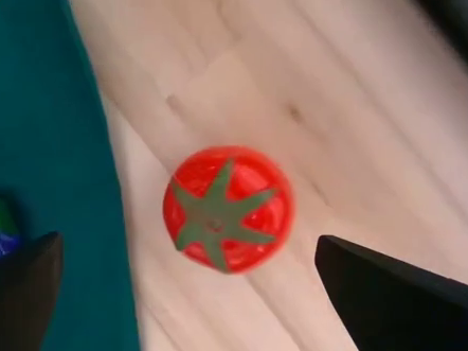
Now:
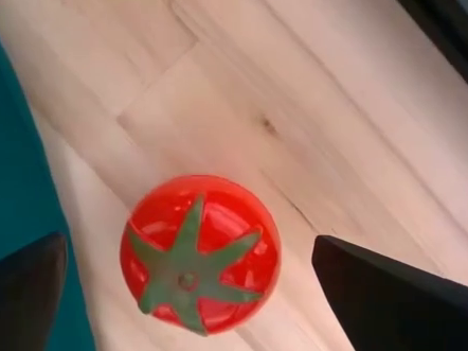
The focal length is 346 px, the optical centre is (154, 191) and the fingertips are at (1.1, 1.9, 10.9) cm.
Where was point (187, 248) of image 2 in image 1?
[217, 197]
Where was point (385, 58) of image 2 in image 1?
[401, 59]
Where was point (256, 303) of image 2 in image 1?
[269, 248]
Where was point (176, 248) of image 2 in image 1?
[209, 197]
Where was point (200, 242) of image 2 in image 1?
[228, 193]
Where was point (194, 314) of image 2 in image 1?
[219, 252]
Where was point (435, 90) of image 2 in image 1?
[444, 88]
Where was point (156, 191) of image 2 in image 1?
[195, 155]
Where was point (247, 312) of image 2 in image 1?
[261, 254]
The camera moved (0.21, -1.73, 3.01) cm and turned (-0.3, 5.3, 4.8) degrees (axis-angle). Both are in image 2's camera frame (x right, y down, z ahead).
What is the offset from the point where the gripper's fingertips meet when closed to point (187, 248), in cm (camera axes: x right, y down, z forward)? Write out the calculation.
Match in image 1: (217, 197)
Lens distortion: small
With the camera's turn undone = (217, 197) rotated by (0.3, -5.3, -4.8) degrees = (185, 191)
Disparity in y = 191 - 248 = -57 px
Pixels from centre = 191 - 191 = 0 px
Depth = (focal length · move down - pixels from centre · move ahead) / disparity = (346 · (-1.73) - 0 · 3.01) / (-57) = (-598.58 - 0) / (-57) = -598.58 / (-57) = 10.5 cm
Right of the camera = (x - centre x) · depth / focal length = (187 - 154) · 10.5 / 346 = 1.0 cm
Down from the camera = (y - centre y) · depth / focal length = (248 - 191) · 10.5 / 346 = 1.7 cm
From the fingertips = (right, down, depth) - fingertips = (1.0, 1.7, 10.5) - (1.1, 1.9, 10.9) = (-0.1, -0.2, -0.4) cm
If I closed now, would that point be between the fingertips? yes
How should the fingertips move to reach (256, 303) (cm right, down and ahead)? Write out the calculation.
Match in image 1: (269, 248)
Lens distortion: small
With the camera's turn undone = (269, 248) rotated by (0.3, -5.3, -4.8) degrees = (239, 236)
Disparity in y = 236 - 303 = -67 px
Pixels from centre = 236 - 191 = 45 px
Depth = (focal length · move down - pixels from centre · move ahead) / disparity = (346 · (-1.73) - 45 · 3.01) / (-67) = (-598.58 - 135.45) / (-67) = -734.03 / (-67) = 11.0 cm
Right of the camera = (x - centre x) · depth / focal length = (256 - 154) · 11.0 / 346 = 3.2 cm
Down from the camera = (y - centre y) · depth / focal length = (303 - 191) · 11.0 / 346 = 3.6 cm
From the fingertips = (right, down, depth) - fingertips = (3.2, 3.6, 11.0) - (1.1, 1.9, 10.9) = (2.1, 1.7, 0.1) cm
If I closed now, would that point be between the fingertips? maybe
